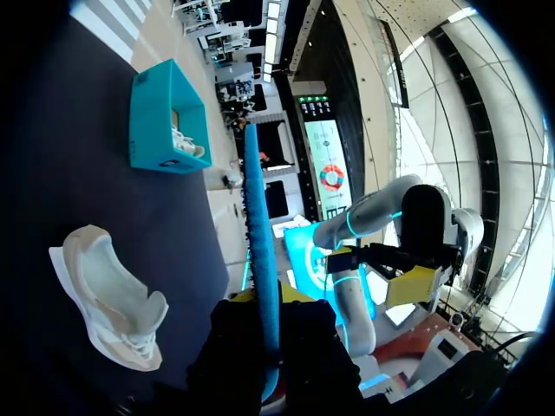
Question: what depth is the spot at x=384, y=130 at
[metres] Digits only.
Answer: 5.452

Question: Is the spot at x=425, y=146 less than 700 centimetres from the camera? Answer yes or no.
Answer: yes

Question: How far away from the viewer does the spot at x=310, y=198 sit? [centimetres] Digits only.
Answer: 778.1

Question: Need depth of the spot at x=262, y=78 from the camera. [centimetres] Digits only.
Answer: 674.1

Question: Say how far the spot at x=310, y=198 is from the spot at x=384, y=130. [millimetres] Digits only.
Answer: 4257

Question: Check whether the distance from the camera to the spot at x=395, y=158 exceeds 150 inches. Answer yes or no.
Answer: yes

